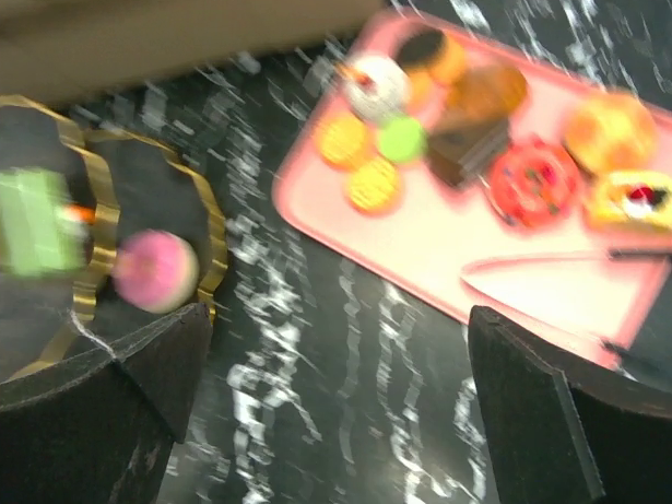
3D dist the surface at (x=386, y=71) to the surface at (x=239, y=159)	0.16m
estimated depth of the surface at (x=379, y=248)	0.40m
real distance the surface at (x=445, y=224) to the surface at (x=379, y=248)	0.06m
